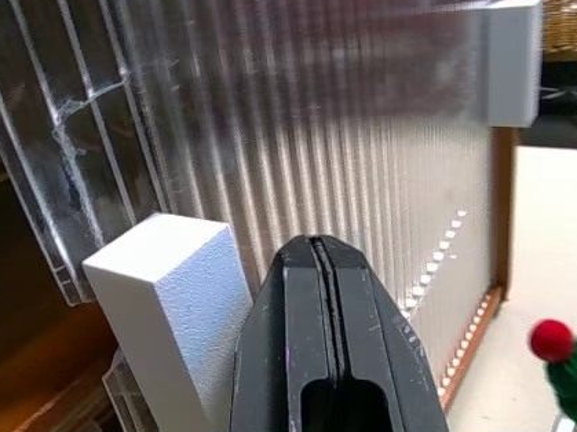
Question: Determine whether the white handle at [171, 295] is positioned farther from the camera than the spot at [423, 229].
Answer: No

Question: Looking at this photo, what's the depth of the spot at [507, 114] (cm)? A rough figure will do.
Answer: Roughly 26 cm

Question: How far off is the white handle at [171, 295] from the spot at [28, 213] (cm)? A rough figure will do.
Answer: Roughly 3 cm

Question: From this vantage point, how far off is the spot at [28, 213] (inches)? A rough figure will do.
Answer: Roughly 3 in

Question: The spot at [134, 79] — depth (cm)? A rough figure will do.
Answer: Roughly 9 cm

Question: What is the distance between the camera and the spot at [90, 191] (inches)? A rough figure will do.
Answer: Roughly 4 in

